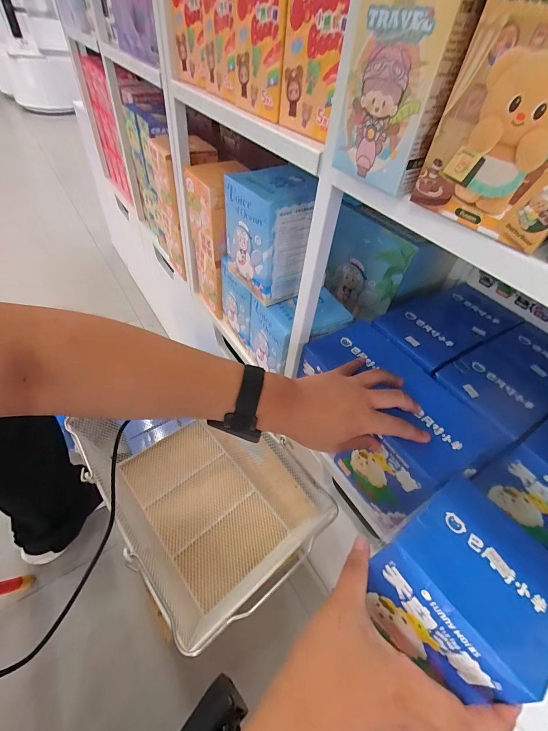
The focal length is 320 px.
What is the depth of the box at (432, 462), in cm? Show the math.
Edges: (373, 519), (491, 421)
True span: about 22.1 cm
Span in the image = sqrt((491 - 373)^2 + (519 - 421)^2) = 153 px
Depth = focal length * true span / span in the image = 320 * 22.1 / 153 = 46.2 cm
